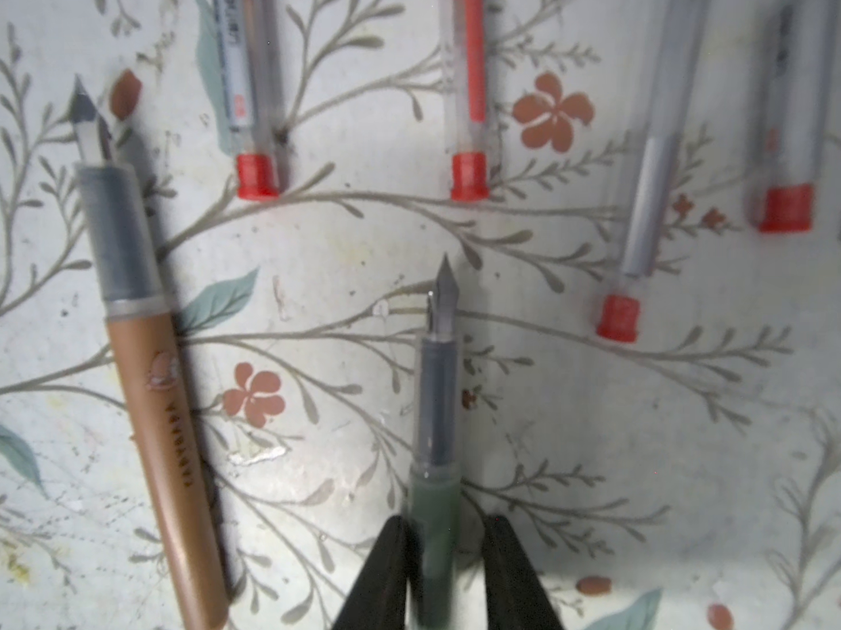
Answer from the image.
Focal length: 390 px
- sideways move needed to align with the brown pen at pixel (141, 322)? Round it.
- 3 inches left
